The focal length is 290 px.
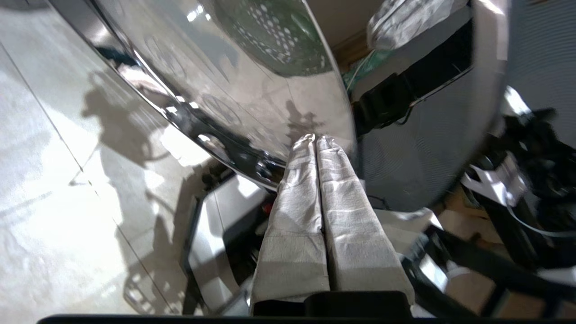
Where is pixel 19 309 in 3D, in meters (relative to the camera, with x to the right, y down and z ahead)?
(-0.644, 0.350, 0.699)

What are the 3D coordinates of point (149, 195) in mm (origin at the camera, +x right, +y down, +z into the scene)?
(-398, 88, 839)

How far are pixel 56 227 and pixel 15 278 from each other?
13.8 cm

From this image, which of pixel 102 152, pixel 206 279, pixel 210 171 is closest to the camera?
pixel 206 279

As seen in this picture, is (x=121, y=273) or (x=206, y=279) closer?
(x=206, y=279)

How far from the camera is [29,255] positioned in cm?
70.8

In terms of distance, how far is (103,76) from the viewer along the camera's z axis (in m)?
0.784

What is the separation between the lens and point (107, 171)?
0.789 metres

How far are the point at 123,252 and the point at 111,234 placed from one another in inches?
2.41

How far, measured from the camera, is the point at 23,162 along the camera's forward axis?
2.309 feet

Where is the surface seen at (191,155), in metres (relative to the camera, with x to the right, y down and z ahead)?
(-0.294, -0.028, 0.897)

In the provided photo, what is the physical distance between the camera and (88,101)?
2.519 feet

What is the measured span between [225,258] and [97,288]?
0.386 m

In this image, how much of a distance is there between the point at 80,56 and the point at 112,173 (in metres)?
0.315

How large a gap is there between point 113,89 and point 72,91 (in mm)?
94

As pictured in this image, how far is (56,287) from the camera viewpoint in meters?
0.732

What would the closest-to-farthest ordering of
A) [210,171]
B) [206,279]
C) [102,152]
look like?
[206,279] < [102,152] < [210,171]

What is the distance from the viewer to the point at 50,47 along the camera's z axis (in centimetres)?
73.0

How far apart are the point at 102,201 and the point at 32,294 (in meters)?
0.261

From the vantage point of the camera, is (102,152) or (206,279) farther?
(102,152)

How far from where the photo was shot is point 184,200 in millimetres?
886

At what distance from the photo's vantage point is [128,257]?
0.812 meters

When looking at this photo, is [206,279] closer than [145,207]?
Yes
